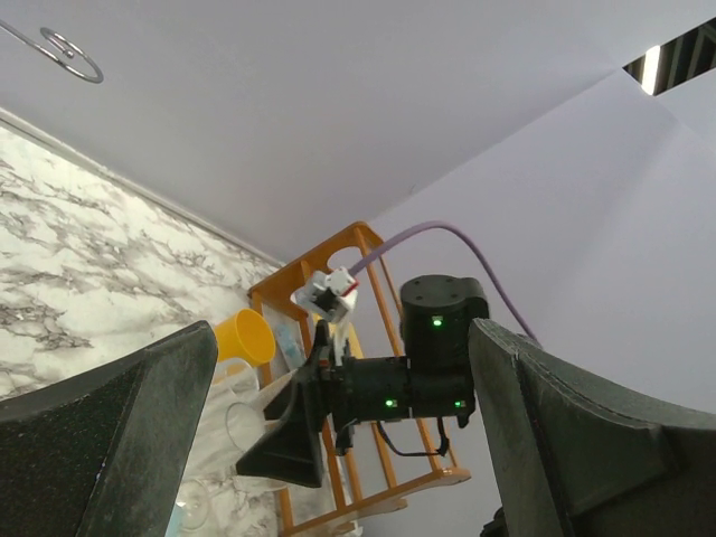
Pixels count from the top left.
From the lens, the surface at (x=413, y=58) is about 79.0 centimetres away.
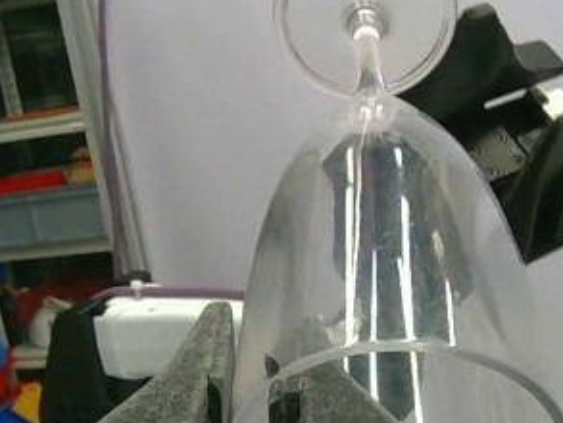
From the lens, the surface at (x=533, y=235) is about 32.1 centimetres away.
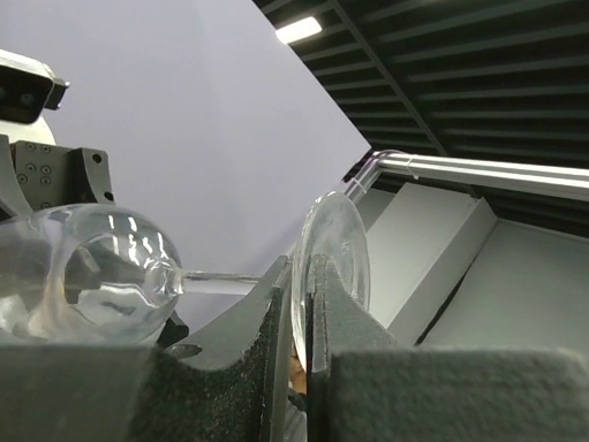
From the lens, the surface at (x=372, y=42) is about 260.8 centimetres away.
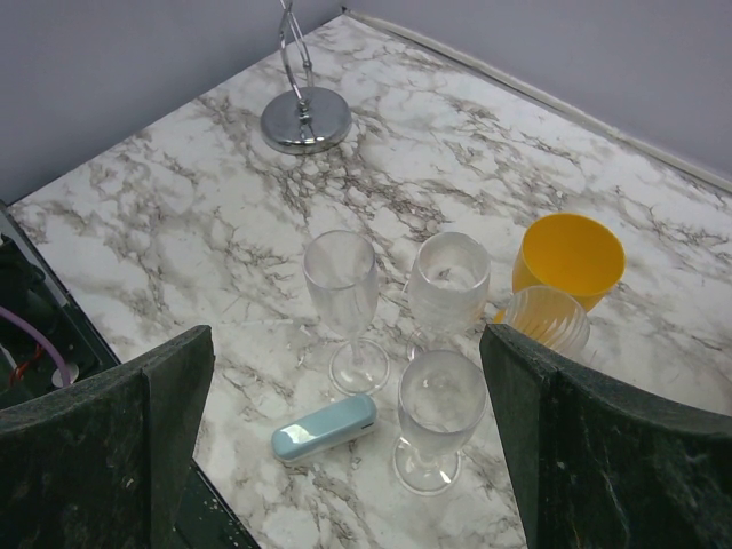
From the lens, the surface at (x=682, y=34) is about 56.2 centimetres away.
